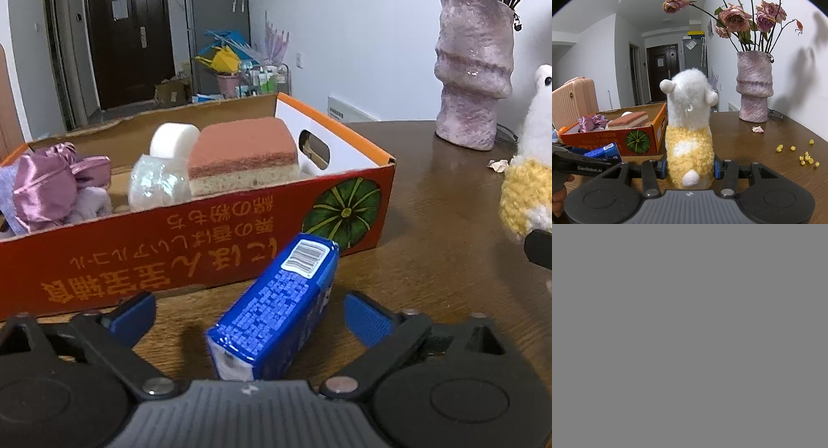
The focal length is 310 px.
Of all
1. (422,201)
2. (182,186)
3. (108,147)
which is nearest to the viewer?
(182,186)

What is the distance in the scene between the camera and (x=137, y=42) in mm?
3541

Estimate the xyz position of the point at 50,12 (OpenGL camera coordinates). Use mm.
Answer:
(-2375, 2295, -2122)

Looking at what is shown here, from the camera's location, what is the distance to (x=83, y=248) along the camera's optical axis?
14.7 cm

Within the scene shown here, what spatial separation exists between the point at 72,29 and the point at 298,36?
3118mm

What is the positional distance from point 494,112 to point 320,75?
1146 mm

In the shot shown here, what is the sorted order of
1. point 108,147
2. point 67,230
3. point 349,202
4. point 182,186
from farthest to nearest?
point 108,147, point 182,186, point 349,202, point 67,230

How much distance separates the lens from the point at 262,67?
5.440 ft

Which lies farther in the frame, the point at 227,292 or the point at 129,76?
the point at 129,76

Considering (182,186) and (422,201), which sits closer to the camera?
(182,186)

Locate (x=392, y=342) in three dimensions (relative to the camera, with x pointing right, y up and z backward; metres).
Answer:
(0.033, -0.033, -0.079)

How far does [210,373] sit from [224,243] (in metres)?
0.074

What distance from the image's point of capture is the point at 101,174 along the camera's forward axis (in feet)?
0.785

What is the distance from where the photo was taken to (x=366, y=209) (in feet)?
0.664

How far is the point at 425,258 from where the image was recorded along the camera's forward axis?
0.721 feet

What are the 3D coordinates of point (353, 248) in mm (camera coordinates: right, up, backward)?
(56, -18, -222)

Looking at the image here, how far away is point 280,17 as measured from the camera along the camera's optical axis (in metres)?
1.673

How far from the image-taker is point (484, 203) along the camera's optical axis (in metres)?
0.285

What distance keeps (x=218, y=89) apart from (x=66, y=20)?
2.305 meters

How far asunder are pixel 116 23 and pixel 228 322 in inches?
186.46

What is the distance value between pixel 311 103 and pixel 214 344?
1.614 m

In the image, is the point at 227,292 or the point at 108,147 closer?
the point at 227,292

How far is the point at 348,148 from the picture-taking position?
9.45 inches
